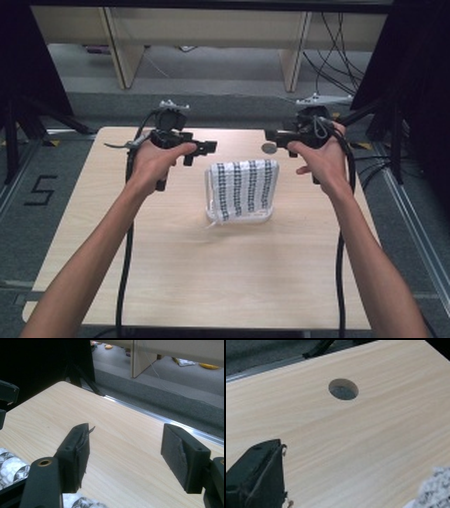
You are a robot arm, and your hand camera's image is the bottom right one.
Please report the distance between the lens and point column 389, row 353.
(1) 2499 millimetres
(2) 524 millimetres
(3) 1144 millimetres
(2)
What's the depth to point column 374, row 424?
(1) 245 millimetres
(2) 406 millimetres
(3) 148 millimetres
(2)
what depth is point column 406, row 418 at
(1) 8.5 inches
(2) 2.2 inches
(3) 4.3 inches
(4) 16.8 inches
(4)
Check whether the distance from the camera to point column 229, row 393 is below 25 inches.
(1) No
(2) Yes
(2)
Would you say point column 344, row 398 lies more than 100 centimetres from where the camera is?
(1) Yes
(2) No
(2)
